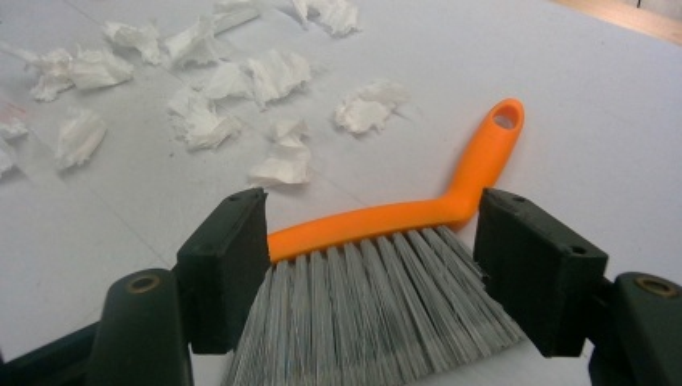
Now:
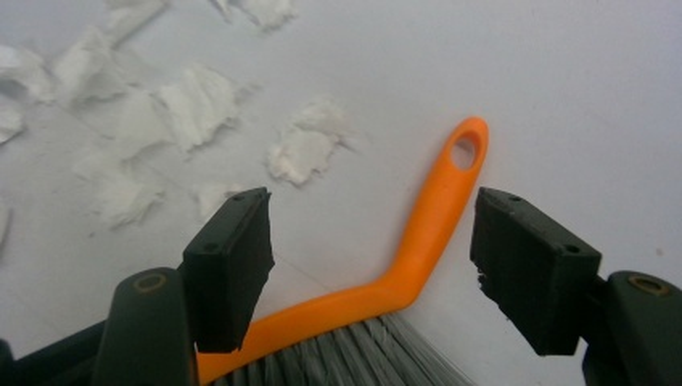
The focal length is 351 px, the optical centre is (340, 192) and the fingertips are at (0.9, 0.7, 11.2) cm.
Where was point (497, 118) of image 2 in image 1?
[530, 107]
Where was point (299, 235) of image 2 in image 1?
[358, 172]
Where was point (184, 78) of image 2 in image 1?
[268, 54]
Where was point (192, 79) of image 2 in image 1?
[275, 55]
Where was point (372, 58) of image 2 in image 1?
[422, 61]
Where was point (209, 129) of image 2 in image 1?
[288, 86]
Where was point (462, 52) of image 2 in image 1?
[496, 63]
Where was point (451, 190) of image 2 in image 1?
[496, 140]
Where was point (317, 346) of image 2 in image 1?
[376, 246]
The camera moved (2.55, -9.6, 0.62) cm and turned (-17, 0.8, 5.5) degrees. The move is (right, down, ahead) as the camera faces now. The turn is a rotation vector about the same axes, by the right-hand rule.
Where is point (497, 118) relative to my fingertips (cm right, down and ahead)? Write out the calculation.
Match in image 1: (530, 107)
Lens distortion: small
Corrected for the turn = (530, 107) rotated by (17, -0.8, -5.5) degrees = (534, -36)
Disparity in y = -36 - 118 = -154 px
Pixels from centre = -36 - 192 = -228 px
Depth = (focal length × move down - pixels from centre × move ahead) / disparity = (351 × (-9.6) - (-228) × 0.62) / (-154) = (-3369.6 - (-141.36)) / (-154) = -3228.24 / (-154) = 21.0 cm
Right of the camera = (x - centre x) × depth / focal length = (497 - 340) × 21.0 / 351 = 9.4 cm
Down from the camera = (y - centre y) × depth / focal length = (118 - 192) × 21.0 / 351 = -4.4 cm
From the fingertips = (right, down, depth) - fingertips = (9.4, -4.4, 21.0) - (0.9, 0.7, 11.2) = (8.5, -5.1, 9.8) cm
If I closed now, would that point be between the fingertips? no
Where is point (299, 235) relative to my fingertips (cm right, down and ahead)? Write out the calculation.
Match in image 1: (358, 172)
Lens distortion: small
Corrected for the turn = (358, 172) rotated by (17, -0.8, -5.5) degrees = (347, 61)
Disparity in y = 61 - 235 = -174 px
Pixels from centre = 61 - 192 = -131 px
Depth = (focal length × move down - pixels from centre × move ahead) / disparity = (351 × (-9.6) - (-131) × 0.62) / (-174) = (-3369.6 - (-81.22)) / (-174) = -3288.38 / (-174) = 18.9 cm
Right of the camera = (x - centre x) × depth / focal length = (299 - 340) × 18.9 / 351 = -2.2 cm
Down from the camera = (y - centre y) × depth / focal length = (235 - 192) × 18.9 / 351 = 2.3 cm
From the fingertips = (right, down, depth) - fingertips = (-2.2, 2.3, 18.9) - (0.9, 0.7, 11.2) = (-3.1, 1.6, 7.7) cm
If I closed now, would that point be between the fingertips? no
